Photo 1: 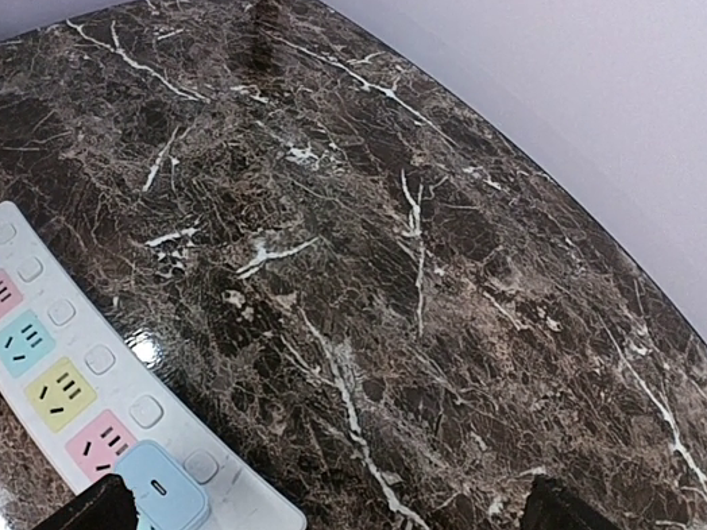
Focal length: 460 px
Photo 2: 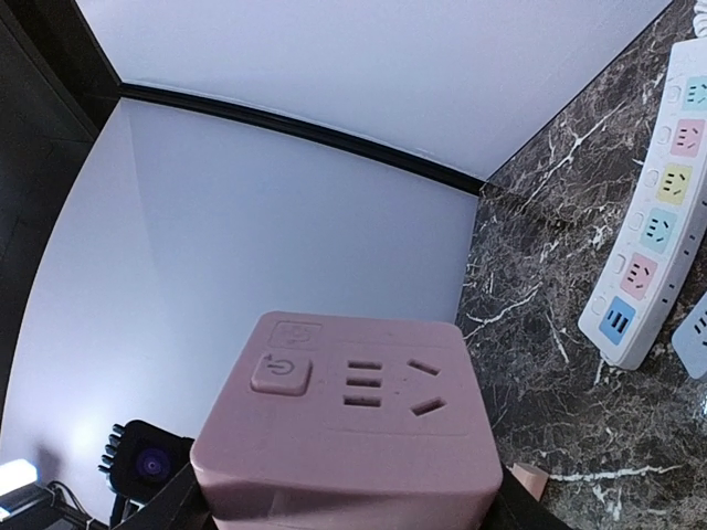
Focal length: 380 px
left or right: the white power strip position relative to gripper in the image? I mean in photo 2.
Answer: right
